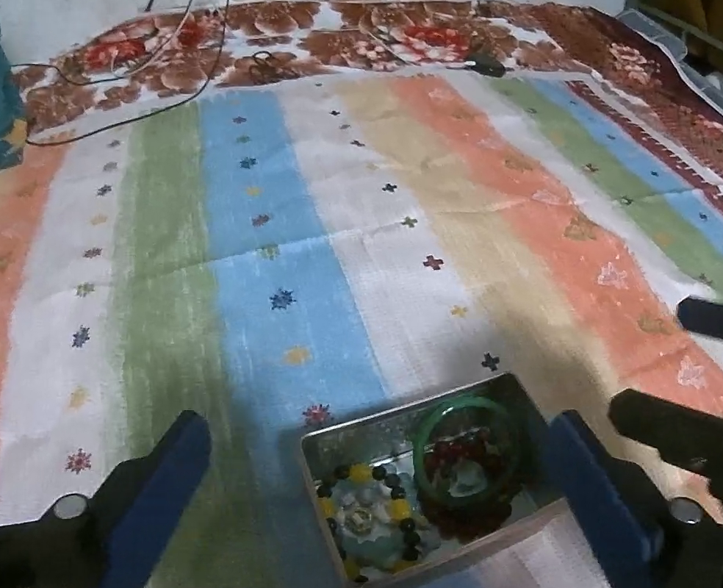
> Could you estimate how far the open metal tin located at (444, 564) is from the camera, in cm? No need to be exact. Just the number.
20
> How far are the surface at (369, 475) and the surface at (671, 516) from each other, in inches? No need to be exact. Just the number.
9
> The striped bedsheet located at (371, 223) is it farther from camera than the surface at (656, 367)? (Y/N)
Y
